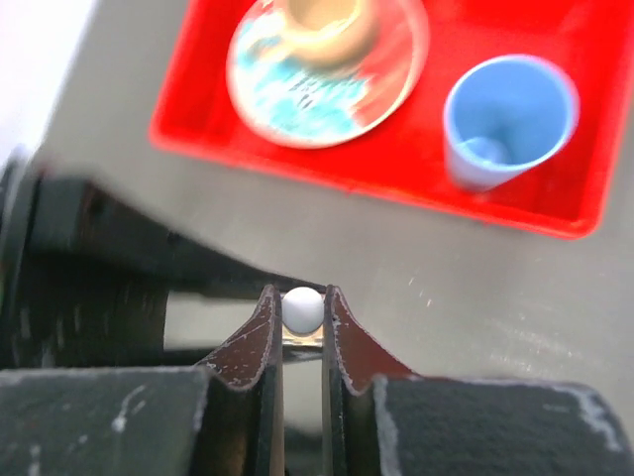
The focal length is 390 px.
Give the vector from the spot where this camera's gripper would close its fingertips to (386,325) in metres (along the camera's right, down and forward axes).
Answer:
(0.078, 0.069, 0.264)

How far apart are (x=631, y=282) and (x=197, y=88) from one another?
1.634 ft

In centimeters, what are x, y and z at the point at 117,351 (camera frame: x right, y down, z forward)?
(-7.4, 4.1, 14.2)

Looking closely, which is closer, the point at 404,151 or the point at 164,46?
the point at 404,151

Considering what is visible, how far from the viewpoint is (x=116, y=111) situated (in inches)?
20.86

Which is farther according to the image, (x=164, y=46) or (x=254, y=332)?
(x=164, y=46)

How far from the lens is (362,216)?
43.4cm

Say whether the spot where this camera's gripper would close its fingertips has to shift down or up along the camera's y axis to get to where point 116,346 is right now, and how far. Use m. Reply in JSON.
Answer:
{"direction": "down", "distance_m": 0.018}

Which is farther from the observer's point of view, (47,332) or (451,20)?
(451,20)

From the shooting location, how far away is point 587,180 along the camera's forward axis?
316 mm

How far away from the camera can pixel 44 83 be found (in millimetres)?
566

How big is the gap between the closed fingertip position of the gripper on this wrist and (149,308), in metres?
0.07

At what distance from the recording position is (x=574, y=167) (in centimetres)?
34.9

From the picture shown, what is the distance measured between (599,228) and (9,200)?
454mm

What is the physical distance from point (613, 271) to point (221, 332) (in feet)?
1.36

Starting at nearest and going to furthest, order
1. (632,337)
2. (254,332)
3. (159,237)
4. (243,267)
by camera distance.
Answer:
(254,332) < (159,237) < (243,267) < (632,337)

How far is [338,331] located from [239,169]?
40.7cm

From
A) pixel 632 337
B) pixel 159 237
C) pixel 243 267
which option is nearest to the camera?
pixel 159 237

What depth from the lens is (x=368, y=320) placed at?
1.372 feet

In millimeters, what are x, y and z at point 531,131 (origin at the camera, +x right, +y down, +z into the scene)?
(185, -95, 332)

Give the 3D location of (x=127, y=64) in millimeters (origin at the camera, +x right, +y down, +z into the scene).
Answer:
(-264, -246, 536)

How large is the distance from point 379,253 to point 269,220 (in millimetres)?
134

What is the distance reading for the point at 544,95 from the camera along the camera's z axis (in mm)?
297

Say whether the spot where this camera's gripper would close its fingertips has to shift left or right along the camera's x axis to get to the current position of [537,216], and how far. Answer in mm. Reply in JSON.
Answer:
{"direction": "right", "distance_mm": 187}

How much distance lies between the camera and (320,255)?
0.44 meters

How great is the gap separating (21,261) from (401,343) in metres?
0.36

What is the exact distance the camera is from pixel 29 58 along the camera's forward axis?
0.55 meters
